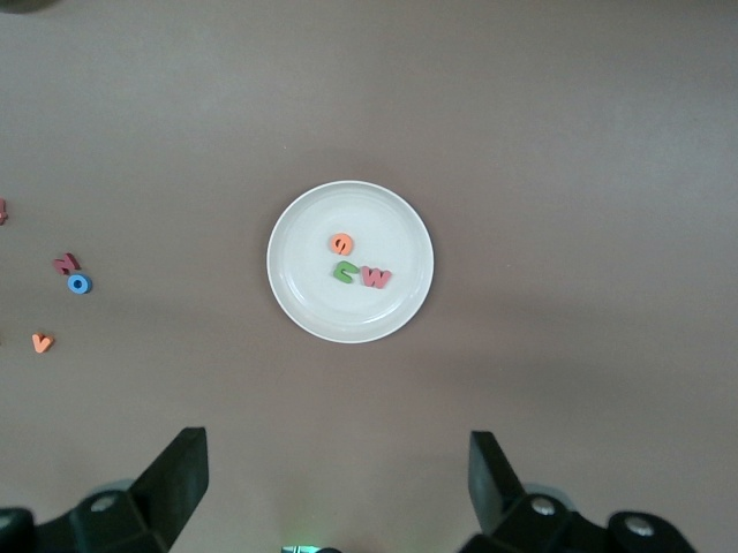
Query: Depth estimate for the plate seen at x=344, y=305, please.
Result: 0.567 meters
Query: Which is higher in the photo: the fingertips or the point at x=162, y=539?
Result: the fingertips
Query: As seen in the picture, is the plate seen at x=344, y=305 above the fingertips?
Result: yes
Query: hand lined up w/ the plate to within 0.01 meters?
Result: no
